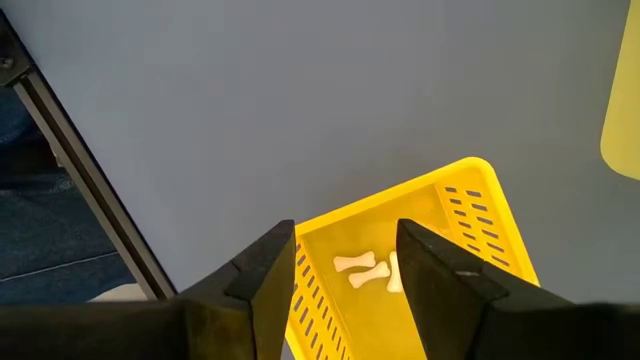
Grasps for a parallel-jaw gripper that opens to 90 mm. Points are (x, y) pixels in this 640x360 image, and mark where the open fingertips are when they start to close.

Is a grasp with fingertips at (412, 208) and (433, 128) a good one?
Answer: Yes

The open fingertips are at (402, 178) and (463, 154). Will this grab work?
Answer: No

